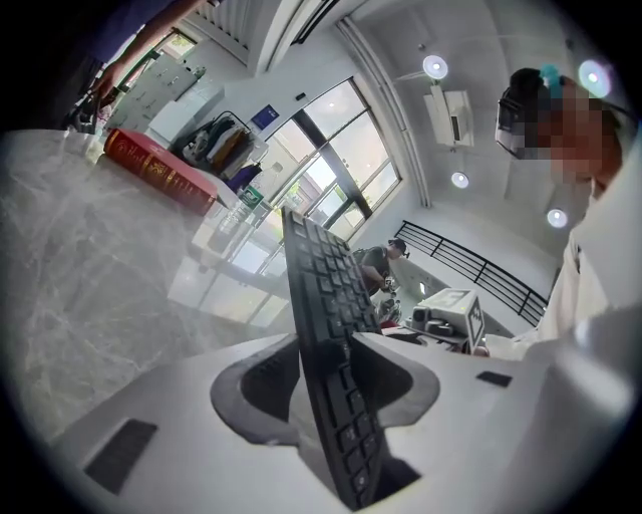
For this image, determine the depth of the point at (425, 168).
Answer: 4057 millimeters
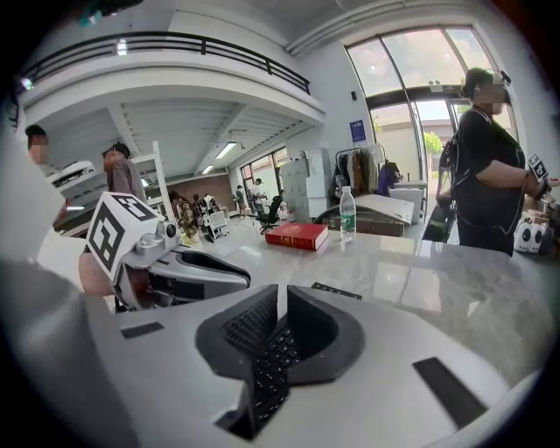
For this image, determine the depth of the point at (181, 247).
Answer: 162 millimeters
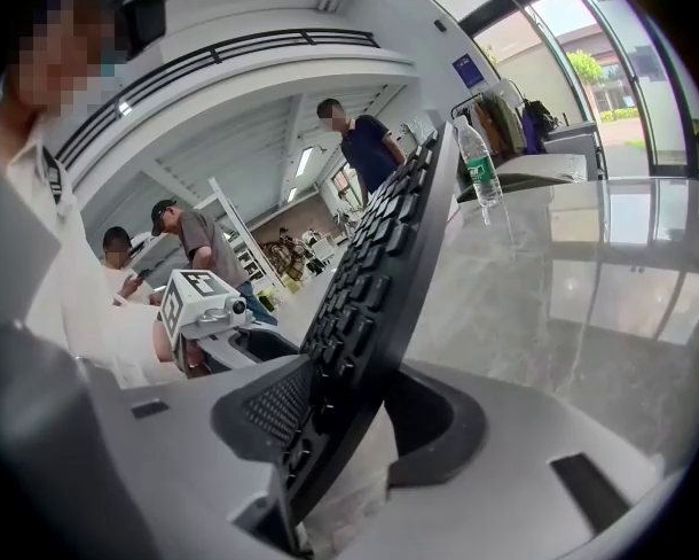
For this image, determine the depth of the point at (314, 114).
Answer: 2203 millimeters
